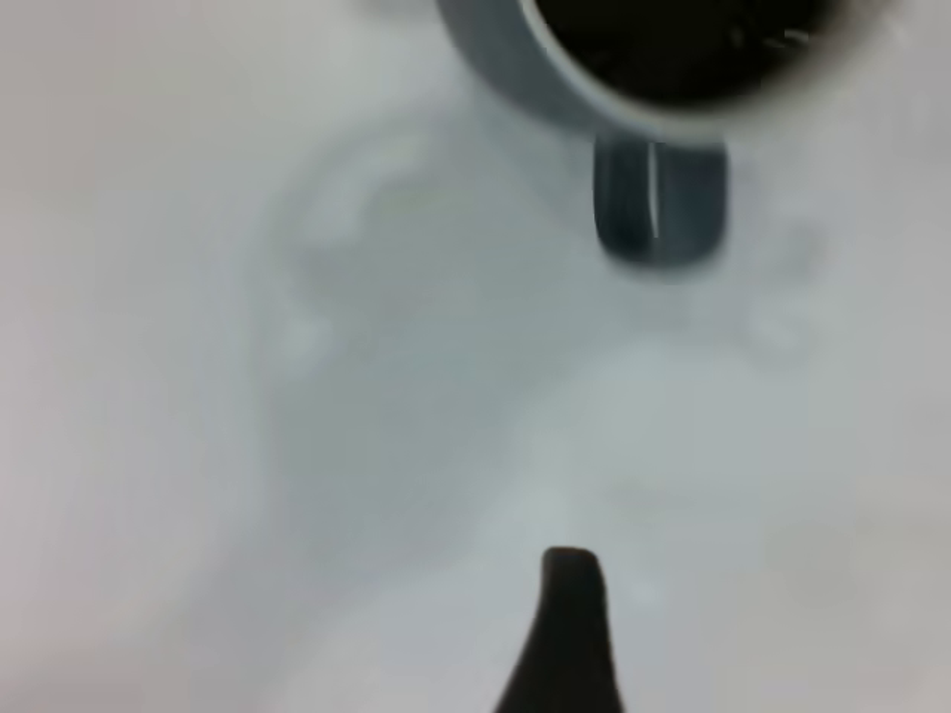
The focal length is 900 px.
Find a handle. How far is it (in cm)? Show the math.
Pixel: (661, 196)
Endpoints: (594, 201), (726, 206)
Span in the image = sqrt((726 - 594)**2 + (206 - 201)**2) = 132 px
Actual span ~ 4.1 cm
Distance from the camera = focal length * actual span / span in the image = 900 * 4.1 / 132 = 28.0 cm
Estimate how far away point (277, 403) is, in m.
0.283
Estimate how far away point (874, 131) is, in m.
0.272
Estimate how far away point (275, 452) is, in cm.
29.0
